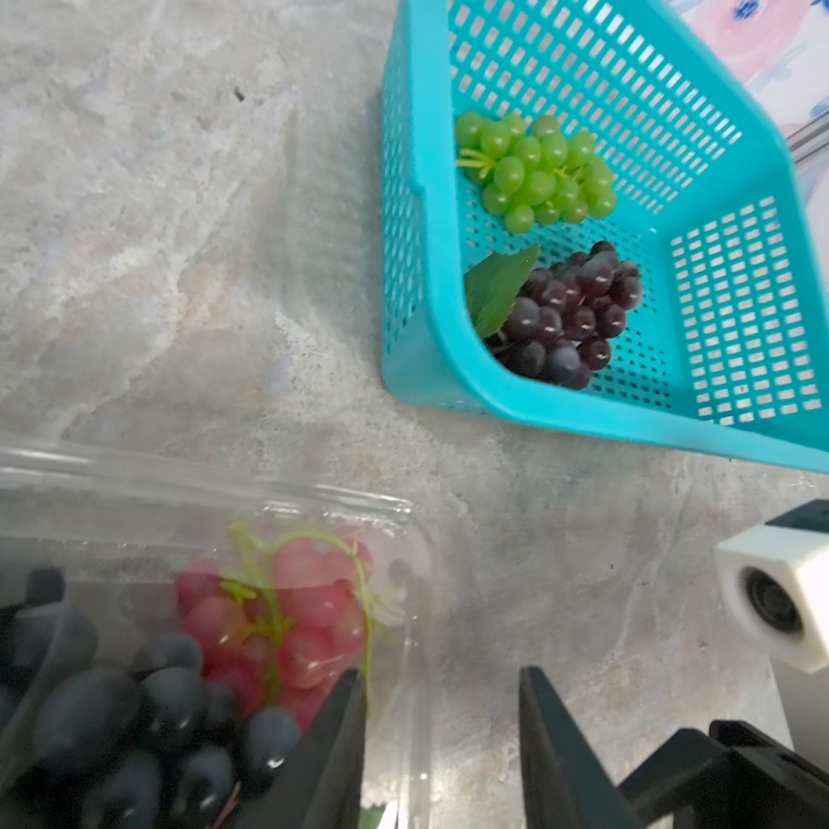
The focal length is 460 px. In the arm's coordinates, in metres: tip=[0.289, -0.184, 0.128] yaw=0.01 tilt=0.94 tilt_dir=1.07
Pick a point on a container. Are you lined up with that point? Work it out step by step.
Container: at (125, 519)
Spot straight below the gripper: (325, 649)
Error right in the image ≈ -0.061 m
Error up in the image ≈ 0.040 m
Image right, in the arm's axes = (cos(yaw), sin(yaw)) = (cos(0.01), sin(0.01)) = (1.000, 0.010)
Image up, in the arm's axes = (-sin(yaw), cos(yaw)) = (-0.010, 1.000)
Move = error right × image right + error up × image up = -0.061 × (1.000, 0.010) + 0.040 × (-0.010, 1.000) = (-0.061, 0.039) m
Target = tip + move = (0.289, -0.184) + (-0.061, 0.039) = (0.228, -0.145) m
Length of the move = √((-0.061)² + 0.039²) = 0.072 m
Lined up (within 0.02 m)? 0.072 ≥ 0.02, so no
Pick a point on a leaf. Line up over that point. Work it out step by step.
Leaf: at (488, 312)
Spot straight below the gripper: (325, 649)
Error right in the image ≈ 0.061 m
Error up in the image ≈ 0.128 m
Image right, in the arm's axes = (cos(yaw), sin(yaw)) = (cos(0.01), sin(0.01)) = (1.000, 0.010)
Image up, in the arm's axes = (-sin(yaw), cos(yaw)) = (-0.010, 1.000)
Move = error right × image right + error up × image up = 0.061 × (1.000, 0.010) + 0.128 × (-0.010, 1.000) = (0.060, 0.129) m
Target = tip + move = (0.289, -0.184) + (0.060, 0.129) = (0.349, -0.055) m
Length of the move = √(0.060² + 0.129²) = 0.142 m
Lined up to begin with (within 0.02 m)? 0.142 ≥ 0.02, so no
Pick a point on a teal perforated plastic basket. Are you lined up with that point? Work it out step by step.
Teal perforated plastic basket: at (724, 378)
Spot straight below the gripper: (325, 649)
Error right in the image ≈ 0.318 m
Error up in the image ≈ 0.166 m
Image right, in the arm's axes = (cos(yaw), sin(yaw)) = (cos(0.01), sin(0.01)) = (1.000, 0.010)
Image up, in the arm's axes = (-sin(yaw), cos(yaw)) = (-0.010, 1.000)
Move = error right × image right + error up × image up = 0.318 × (1.000, 0.010) + 0.166 × (-0.010, 1.000) = (0.316, 0.169) m
Target = tip + move = (0.289, -0.184) + (0.316, 0.169) = (0.605, -0.015) m
Length of the move = √(0.316² + 0.169²) = 0.358 m
Lined up (within 0.02 m)? 0.358 ≥ 0.02, so no
